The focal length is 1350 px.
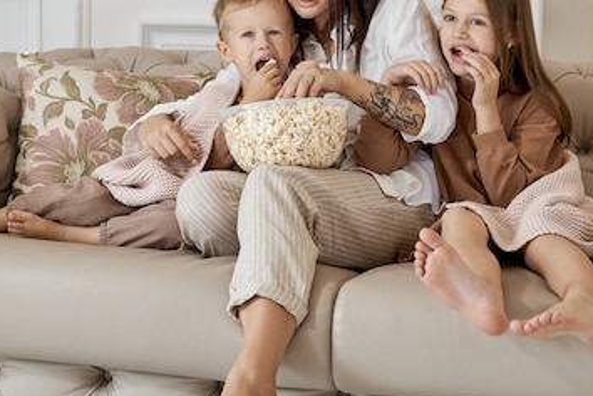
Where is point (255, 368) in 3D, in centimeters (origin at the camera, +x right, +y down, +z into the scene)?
(-6, 23, 187)

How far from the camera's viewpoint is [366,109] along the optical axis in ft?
7.58

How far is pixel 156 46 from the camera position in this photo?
3670 mm

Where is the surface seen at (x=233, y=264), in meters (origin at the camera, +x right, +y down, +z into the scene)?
(-0.10, 0.10, 2.11)

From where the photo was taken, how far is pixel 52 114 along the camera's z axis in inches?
102

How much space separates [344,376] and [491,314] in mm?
242

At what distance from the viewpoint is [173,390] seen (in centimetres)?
209

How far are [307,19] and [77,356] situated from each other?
2.58 ft

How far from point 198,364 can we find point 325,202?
33 centimetres

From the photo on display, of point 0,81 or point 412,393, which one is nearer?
point 412,393

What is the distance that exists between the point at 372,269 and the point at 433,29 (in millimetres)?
531

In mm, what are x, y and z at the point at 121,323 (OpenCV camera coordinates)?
(-264, 188, 2041)

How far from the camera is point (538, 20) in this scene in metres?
3.48

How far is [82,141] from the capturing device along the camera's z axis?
8.45 ft

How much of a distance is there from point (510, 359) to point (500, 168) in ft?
1.53

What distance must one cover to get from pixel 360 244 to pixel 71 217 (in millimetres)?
553

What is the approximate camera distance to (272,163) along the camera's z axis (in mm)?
2241

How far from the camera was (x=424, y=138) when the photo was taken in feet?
7.63

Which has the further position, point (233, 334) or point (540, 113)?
point (540, 113)

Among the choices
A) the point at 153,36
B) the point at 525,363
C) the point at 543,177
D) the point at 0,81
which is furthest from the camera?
the point at 153,36

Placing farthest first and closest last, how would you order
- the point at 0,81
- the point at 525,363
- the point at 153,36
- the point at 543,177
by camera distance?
the point at 153,36, the point at 0,81, the point at 543,177, the point at 525,363

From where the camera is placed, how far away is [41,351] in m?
2.09

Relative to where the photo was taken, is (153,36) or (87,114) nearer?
(87,114)
